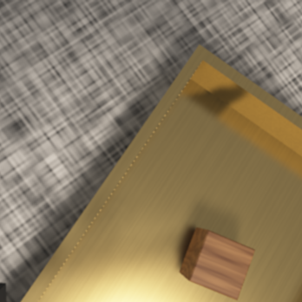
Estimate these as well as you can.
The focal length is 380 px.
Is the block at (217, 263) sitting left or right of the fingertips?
Right.
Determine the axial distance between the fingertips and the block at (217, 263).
About 3.5 inches.
